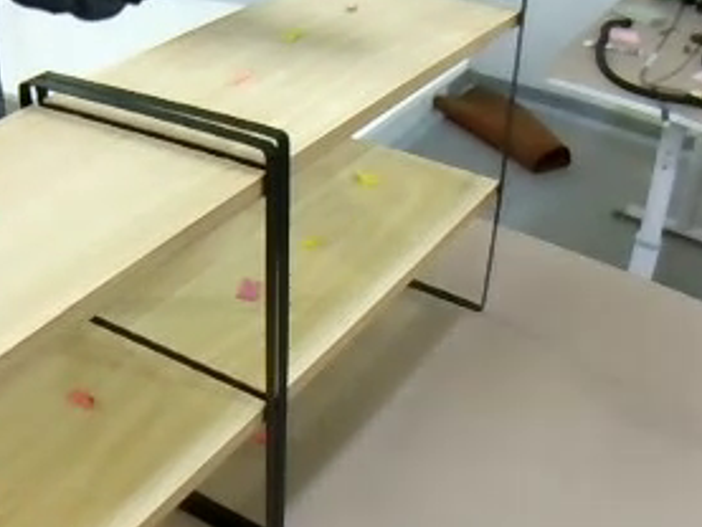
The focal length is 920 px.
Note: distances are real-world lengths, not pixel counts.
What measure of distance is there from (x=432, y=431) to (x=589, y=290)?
0.324 m

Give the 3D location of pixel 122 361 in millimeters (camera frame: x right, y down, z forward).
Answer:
(-167, 70, 657)

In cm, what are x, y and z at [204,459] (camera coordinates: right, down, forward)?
(-9.4, 12.6, 57.8)

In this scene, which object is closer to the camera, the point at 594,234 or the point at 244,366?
the point at 244,366

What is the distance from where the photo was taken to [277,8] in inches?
31.23

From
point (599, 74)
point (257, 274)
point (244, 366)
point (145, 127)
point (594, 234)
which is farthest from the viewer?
point (594, 234)

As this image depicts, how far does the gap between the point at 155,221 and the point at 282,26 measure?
33.8cm

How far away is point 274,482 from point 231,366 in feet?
0.306

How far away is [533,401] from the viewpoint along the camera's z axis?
0.895m

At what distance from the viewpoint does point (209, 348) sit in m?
0.676

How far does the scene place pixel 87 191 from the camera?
49.7 cm

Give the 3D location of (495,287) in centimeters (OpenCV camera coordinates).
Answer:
(16.7, 2.5, 105.4)

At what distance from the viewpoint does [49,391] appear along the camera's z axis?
62.2 centimetres

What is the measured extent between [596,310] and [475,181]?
0.741 ft

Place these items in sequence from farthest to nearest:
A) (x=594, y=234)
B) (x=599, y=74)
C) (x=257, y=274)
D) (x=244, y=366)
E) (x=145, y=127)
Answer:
(x=594, y=234), (x=599, y=74), (x=257, y=274), (x=244, y=366), (x=145, y=127)

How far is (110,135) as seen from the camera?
555 millimetres

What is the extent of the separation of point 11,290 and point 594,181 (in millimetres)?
2929

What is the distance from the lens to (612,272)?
1.112 metres

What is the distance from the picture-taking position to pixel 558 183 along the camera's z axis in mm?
3096

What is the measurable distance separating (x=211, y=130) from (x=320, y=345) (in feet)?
0.736

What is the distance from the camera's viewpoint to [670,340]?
0.999 meters

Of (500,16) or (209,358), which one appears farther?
(500,16)

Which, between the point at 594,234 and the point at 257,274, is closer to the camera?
the point at 257,274
